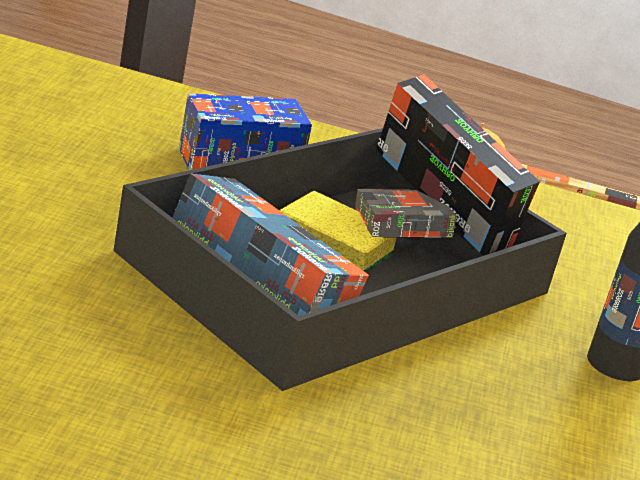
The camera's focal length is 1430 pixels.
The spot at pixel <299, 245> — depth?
4.4 feet
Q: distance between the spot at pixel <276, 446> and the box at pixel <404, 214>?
1.2 feet
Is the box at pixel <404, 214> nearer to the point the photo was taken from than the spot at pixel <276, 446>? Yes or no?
no
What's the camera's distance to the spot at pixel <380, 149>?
5.2 feet
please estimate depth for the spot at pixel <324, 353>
4.2 feet
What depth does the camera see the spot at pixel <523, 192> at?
4.7 feet
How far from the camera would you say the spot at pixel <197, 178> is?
4.6 feet
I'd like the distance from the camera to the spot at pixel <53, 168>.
5.1 feet
